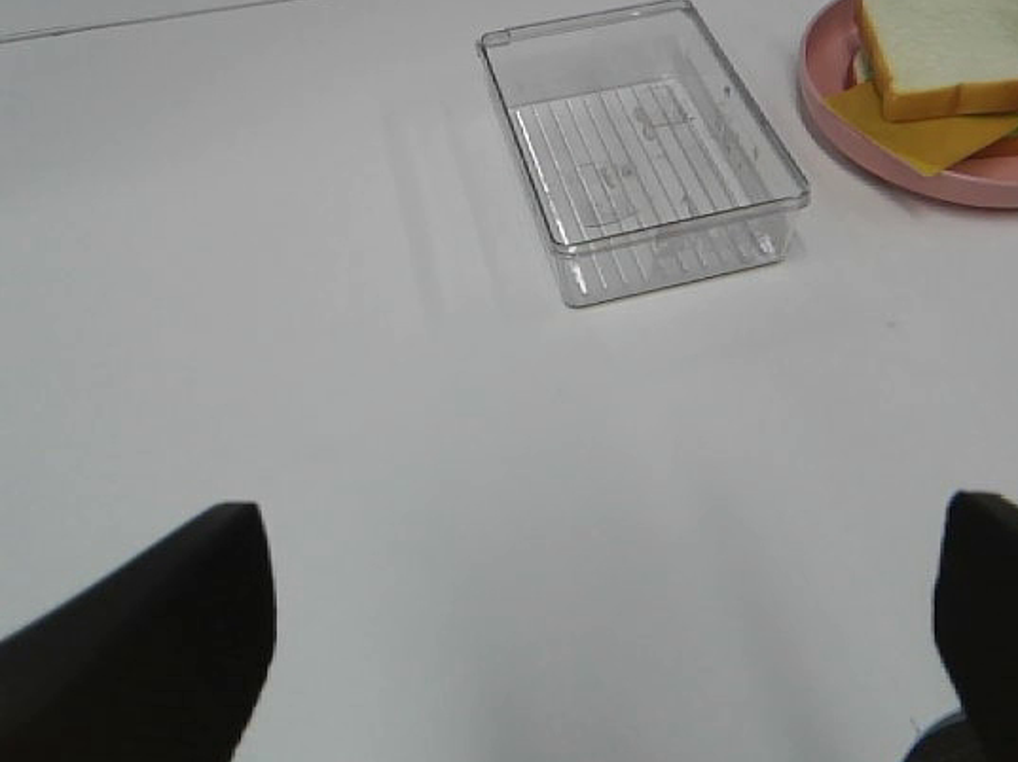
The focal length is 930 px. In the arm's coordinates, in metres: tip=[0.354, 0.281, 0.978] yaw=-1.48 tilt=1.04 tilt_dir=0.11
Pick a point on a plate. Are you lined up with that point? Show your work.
Plate: pixel (986, 188)
Going straight down, the gripper lands: below the picture
Error right in the picture ≈ 0.201 m
Error up in the picture ≈ 0.313 m
Picture right, in the arm's axes = (cos(yaw), sin(yaw)) = (cos(-1.48), sin(-1.48)) = (0.091, -0.996)
Picture up, in the arm's axes = (-sin(yaw), cos(yaw)) = (0.996, 0.091)
Move = error right · picture right + error up · picture up = 0.201 · (0.091, -0.996) + 0.313 · (0.996, 0.091) = (0.330, -0.172) m
Goal = tip + move = (0.354, 0.281) + (0.330, -0.172) = (0.684, 0.109) m
Distance to move = √(0.330² + (-0.172)²) = 0.372 m
Lined up (within 0.02 m)? 0.372 ≥ 0.02, so no
